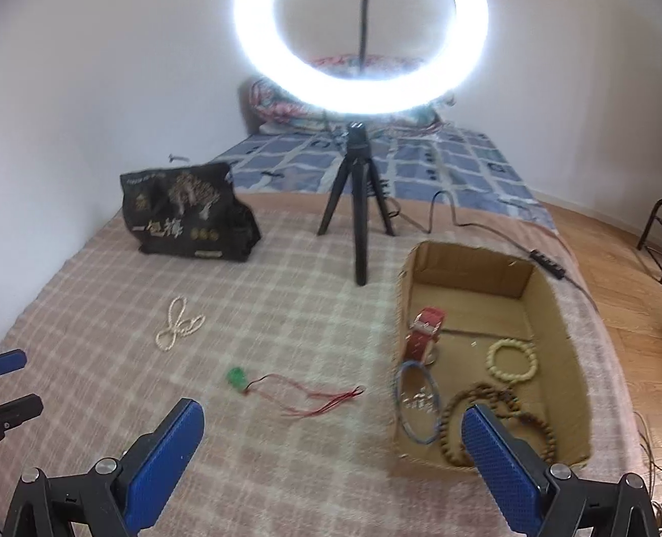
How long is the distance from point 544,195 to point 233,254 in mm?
1744

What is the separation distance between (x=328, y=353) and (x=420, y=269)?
0.161 m

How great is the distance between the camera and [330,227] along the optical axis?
0.515m

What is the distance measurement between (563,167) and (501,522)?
181.3 cm

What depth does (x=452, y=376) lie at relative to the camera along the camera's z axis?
27.7 centimetres

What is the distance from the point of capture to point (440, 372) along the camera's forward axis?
0.925 ft

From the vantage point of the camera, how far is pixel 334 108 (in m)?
0.326

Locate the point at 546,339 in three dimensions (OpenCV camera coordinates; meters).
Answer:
(0.235, 0.069, 0.275)

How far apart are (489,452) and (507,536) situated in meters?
0.194

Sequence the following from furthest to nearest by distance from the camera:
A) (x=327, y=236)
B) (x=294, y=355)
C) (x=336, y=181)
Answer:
(x=327, y=236), (x=336, y=181), (x=294, y=355)

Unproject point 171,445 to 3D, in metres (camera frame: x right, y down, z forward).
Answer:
(-0.047, 0.051, 0.072)

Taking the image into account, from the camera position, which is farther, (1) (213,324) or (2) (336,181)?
(2) (336,181)

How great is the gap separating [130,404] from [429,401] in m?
0.305

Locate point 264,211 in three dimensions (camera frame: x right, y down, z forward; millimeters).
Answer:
(-123, -109, 572)

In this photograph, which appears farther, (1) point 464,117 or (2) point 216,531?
(1) point 464,117

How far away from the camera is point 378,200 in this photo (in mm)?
444

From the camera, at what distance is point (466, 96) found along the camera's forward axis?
1301 millimetres

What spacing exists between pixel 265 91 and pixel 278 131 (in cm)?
17.7

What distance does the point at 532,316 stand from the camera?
318 millimetres

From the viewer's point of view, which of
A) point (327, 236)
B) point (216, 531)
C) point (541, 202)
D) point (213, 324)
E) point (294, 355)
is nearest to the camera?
point (216, 531)

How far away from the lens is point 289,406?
0.263 m

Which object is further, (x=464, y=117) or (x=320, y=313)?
(x=464, y=117)

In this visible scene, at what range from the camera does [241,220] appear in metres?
0.427
